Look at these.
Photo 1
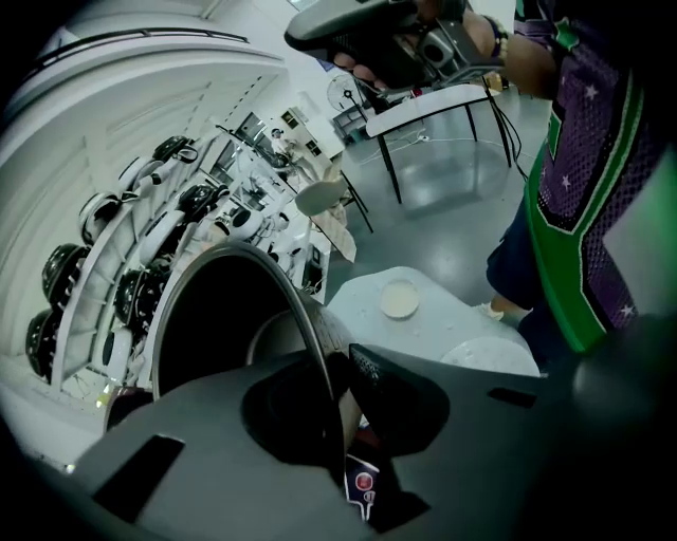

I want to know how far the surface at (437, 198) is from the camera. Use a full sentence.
From the lens, the surface at (437, 198) is about 135 centimeters away.

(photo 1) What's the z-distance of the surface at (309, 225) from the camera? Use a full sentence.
From where the picture was taken, the surface at (309, 225) is about 169 centimeters away.

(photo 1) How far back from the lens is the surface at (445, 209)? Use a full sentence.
The surface at (445, 209) sits 124 centimeters from the camera.

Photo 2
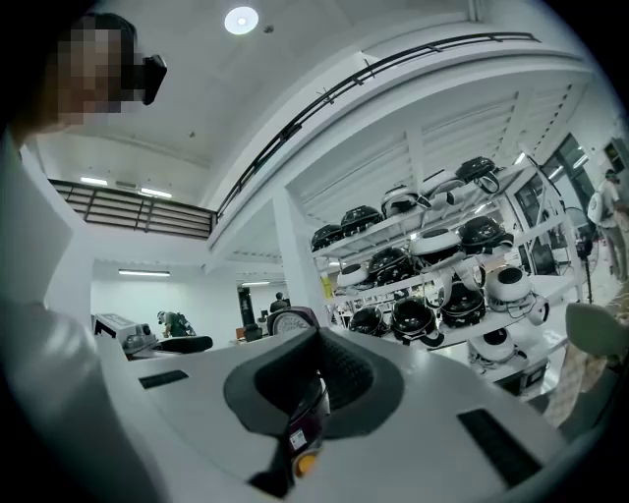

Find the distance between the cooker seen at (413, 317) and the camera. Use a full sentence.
Along the camera's viewing axis, the cooker seen at (413, 317) is 92 centimeters out.

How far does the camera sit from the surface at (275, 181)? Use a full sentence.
The surface at (275, 181) has a depth from the camera of 160 centimeters.

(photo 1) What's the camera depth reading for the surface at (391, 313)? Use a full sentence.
From where the picture was taken, the surface at (391, 313) is about 36 centimeters away.

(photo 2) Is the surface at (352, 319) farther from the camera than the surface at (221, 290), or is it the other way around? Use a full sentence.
Of the surface at (352, 319) and the surface at (221, 290), the one farther from the camera is the surface at (221, 290).

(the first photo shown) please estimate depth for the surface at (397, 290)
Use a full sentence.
The range from the camera to the surface at (397, 290) is 38 centimeters.

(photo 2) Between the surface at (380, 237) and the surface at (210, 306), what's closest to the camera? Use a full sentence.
Of the surface at (380, 237) and the surface at (210, 306), the one in front from the camera's view is the surface at (380, 237).

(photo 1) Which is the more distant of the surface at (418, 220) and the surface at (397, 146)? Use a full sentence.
Ranking the surface at (418, 220) and the surface at (397, 146) by depth, the farther comes out as the surface at (397, 146).

